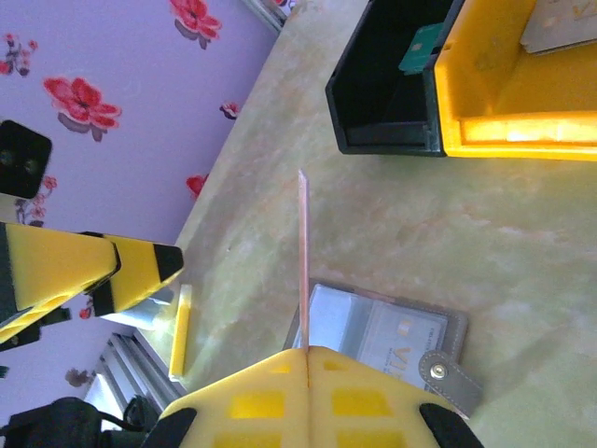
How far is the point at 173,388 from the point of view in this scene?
47.0 centimetres

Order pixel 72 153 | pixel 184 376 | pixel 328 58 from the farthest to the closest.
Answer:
pixel 72 153 → pixel 328 58 → pixel 184 376

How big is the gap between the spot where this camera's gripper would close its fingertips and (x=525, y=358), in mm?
183

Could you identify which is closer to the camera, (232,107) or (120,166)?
(120,166)

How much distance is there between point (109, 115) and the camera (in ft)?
2.080

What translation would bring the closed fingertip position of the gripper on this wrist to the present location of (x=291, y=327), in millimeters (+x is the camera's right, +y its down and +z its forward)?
(-11, 64, 263)

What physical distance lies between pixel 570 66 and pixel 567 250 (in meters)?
0.141

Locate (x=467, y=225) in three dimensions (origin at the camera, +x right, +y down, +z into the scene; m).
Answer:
(0.126, 0.000, 0.274)

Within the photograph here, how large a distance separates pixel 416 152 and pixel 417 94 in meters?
0.096

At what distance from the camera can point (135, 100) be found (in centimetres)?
65.7

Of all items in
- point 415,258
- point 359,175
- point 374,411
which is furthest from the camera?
point 359,175

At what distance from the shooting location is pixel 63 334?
62.5cm

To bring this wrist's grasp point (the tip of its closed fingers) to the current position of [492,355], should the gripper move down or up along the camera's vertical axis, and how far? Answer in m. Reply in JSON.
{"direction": "down", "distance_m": 0.045}

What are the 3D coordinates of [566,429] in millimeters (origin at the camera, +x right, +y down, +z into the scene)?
(139, 107, 188)

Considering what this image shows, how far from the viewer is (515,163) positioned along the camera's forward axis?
0.268 metres

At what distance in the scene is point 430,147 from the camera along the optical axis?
28.8 centimetres

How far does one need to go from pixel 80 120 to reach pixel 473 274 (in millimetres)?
643

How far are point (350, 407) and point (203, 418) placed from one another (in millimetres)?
28

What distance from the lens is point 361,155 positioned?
394mm

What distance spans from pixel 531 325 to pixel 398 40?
0.304 meters

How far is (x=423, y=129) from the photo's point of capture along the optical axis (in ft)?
0.934

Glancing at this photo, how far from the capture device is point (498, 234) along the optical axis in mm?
255

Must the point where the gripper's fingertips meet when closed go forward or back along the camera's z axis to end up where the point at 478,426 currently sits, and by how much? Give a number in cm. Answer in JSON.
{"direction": "forward", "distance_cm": 12.2}

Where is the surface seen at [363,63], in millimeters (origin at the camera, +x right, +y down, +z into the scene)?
(62, -161, 360)

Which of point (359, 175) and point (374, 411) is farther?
point (359, 175)

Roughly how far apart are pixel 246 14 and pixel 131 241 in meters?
0.688

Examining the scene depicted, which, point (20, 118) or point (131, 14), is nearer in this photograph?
point (20, 118)
